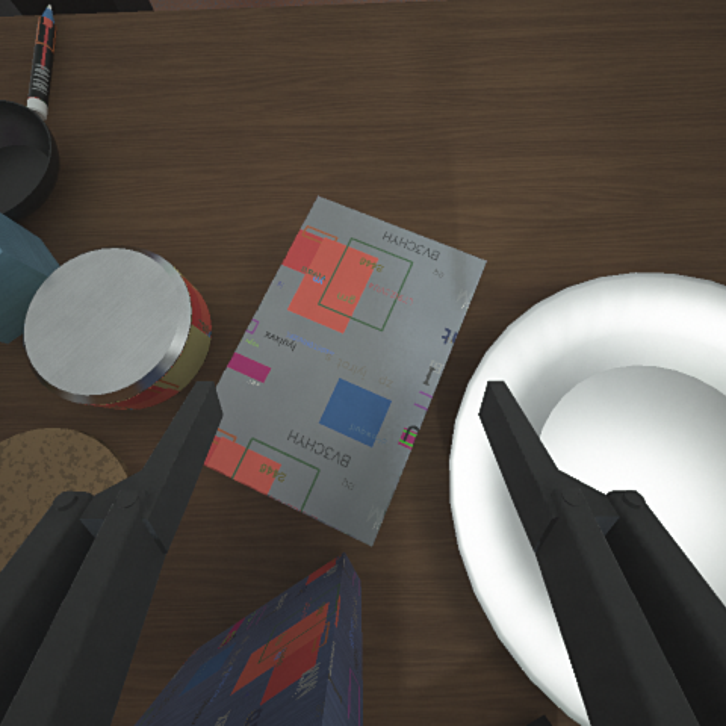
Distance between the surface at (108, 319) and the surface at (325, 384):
11.5 centimetres
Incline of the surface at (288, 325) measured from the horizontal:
0 degrees
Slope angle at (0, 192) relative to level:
0 degrees
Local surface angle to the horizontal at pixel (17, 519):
0 degrees
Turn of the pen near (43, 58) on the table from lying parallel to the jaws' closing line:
85 degrees
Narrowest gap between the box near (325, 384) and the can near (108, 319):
2.9 centimetres
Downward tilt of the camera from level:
77 degrees
